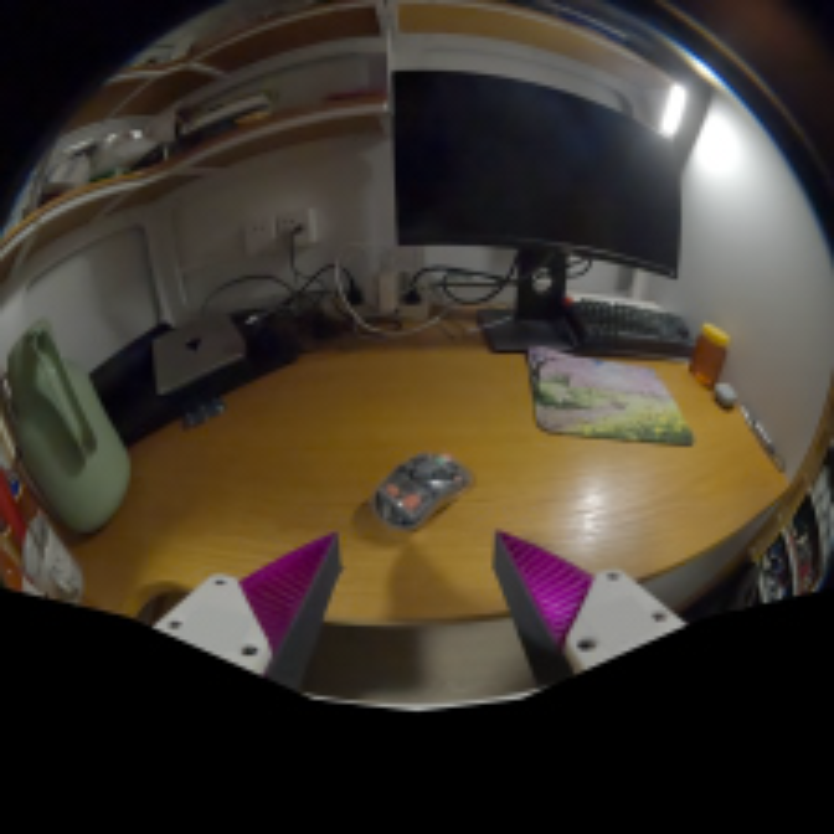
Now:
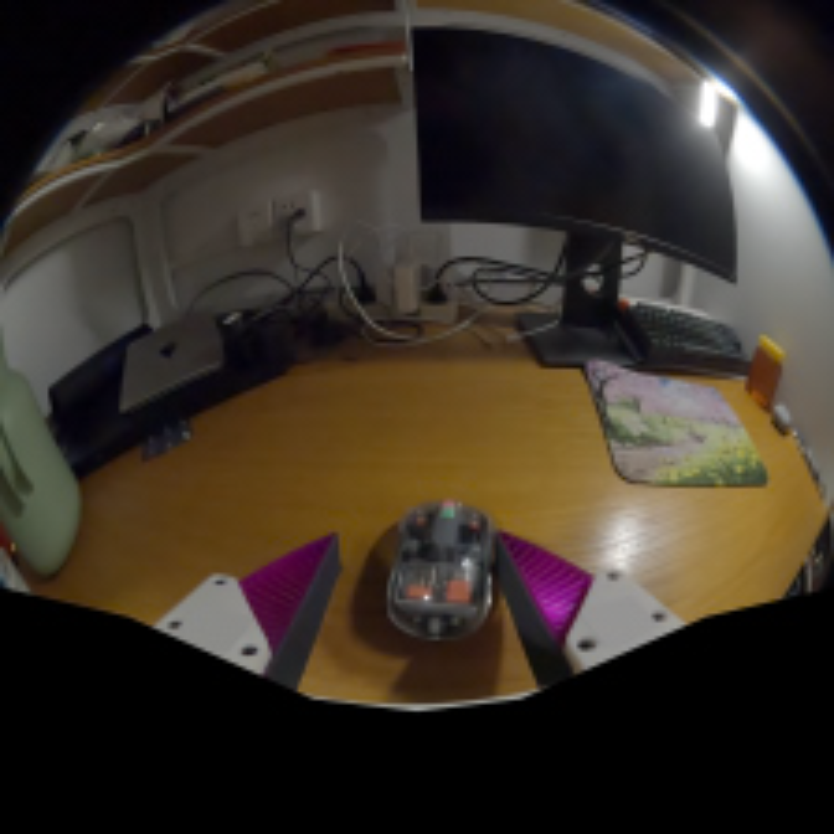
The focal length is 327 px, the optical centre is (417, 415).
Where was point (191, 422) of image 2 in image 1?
[223, 399]
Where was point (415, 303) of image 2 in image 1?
[395, 304]
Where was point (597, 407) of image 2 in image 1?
[531, 382]
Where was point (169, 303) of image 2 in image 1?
[180, 303]
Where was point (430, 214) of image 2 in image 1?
[405, 238]
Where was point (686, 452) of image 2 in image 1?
[604, 414]
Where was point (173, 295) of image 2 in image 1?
[184, 296]
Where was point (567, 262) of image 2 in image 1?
[519, 268]
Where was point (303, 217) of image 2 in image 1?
[302, 232]
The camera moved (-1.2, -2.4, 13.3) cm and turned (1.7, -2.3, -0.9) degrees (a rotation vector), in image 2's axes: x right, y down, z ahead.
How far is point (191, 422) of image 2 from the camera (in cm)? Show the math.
Match in image 1: (223, 399)
Lens distortion: too large to triangulate
Depth by eye ≈ 33.6 cm
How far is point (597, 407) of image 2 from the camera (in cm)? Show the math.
Match in image 1: (531, 382)
Lens distortion: too large to triangulate
Depth by eye ≈ 33.1 cm
